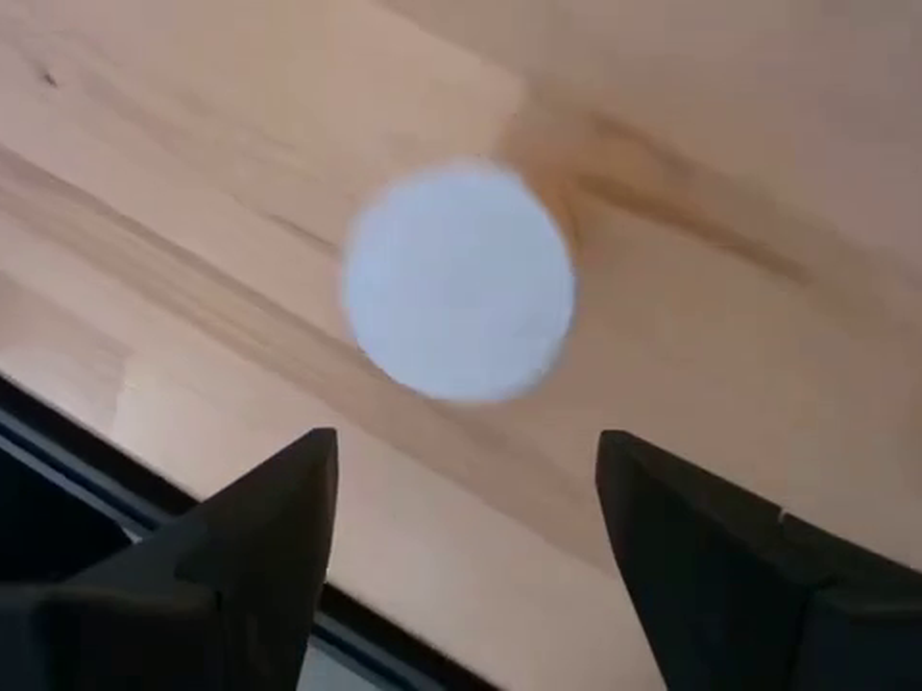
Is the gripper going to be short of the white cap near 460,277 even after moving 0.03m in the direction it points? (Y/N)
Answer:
N.
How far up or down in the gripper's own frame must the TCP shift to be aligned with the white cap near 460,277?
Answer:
Up 0.027m.
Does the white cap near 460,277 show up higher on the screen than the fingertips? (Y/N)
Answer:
Y.
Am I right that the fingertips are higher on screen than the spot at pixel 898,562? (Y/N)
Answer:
Y.
